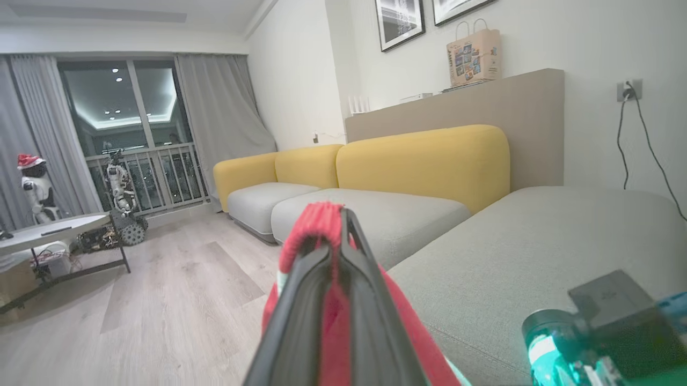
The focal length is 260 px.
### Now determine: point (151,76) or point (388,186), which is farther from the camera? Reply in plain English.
For point (151,76) versus point (388,186), the deeper object is point (151,76).

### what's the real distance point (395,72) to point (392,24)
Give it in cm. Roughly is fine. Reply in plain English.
The Euclidean distance from point (395,72) to point (392,24) measures 39 cm.

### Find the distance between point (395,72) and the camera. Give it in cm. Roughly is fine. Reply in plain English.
The distance from the camera to point (395,72) is 224 cm.

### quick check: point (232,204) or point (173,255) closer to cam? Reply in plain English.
Between point (232,204) and point (173,255), the one that comes first in depth is point (173,255).

